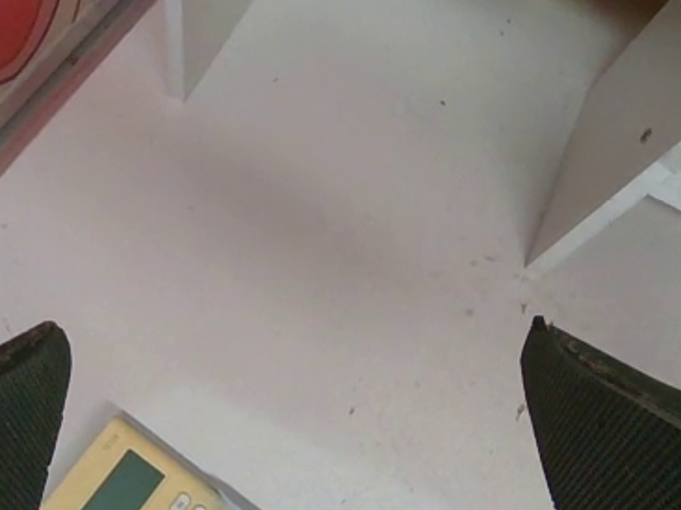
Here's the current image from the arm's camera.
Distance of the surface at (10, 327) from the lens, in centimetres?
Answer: 38.4 centimetres.
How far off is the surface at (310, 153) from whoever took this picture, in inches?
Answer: 18.0 inches.
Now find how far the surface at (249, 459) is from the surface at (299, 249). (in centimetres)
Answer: 12.4 centimetres.
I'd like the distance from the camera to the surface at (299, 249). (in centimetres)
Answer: 43.2 centimetres.
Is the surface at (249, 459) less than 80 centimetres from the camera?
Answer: Yes.
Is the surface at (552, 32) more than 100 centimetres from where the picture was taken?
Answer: No.
